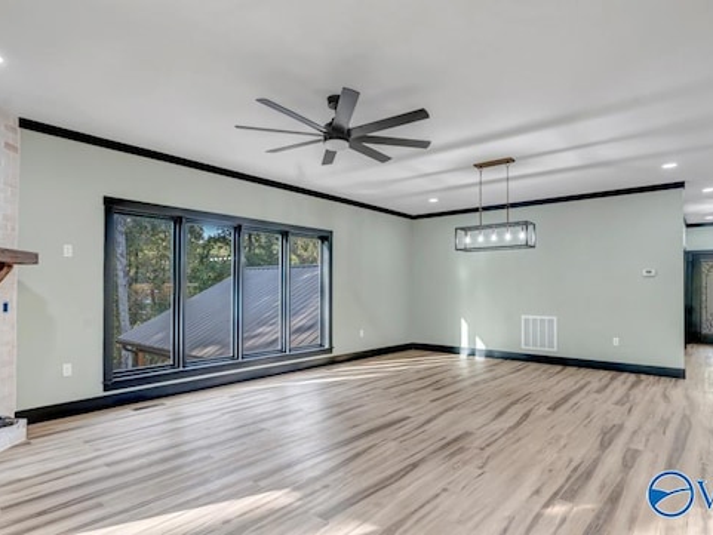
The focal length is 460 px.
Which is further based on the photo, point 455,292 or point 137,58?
point 455,292

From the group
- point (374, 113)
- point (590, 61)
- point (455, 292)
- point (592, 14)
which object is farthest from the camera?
point (455, 292)

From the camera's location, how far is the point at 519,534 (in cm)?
236

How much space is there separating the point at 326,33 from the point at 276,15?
325 millimetres

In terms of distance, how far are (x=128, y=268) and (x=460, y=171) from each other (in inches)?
164

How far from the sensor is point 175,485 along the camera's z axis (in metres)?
2.94

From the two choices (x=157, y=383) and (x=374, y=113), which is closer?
(x=374, y=113)

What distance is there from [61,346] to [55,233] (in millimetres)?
1088

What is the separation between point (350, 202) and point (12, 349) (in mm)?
5177

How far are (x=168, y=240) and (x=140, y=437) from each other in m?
2.39

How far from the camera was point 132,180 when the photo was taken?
5.00 metres

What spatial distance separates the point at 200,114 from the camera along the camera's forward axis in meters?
4.07

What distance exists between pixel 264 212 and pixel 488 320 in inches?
175

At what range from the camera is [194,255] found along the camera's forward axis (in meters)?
5.66

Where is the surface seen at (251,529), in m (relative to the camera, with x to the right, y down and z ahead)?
(-0.56, 1.38, 2.41)

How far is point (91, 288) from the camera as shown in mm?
4619

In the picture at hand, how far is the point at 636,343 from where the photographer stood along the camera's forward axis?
6.78 m

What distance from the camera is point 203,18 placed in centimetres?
262

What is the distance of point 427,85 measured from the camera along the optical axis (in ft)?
11.3

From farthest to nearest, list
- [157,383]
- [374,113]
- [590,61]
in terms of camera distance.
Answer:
1. [157,383]
2. [374,113]
3. [590,61]

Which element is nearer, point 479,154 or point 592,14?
point 592,14

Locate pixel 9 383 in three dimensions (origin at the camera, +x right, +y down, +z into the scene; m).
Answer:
(-3.04, 1.01, 3.98)

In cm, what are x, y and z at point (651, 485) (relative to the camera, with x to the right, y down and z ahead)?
(188, 139, 293)
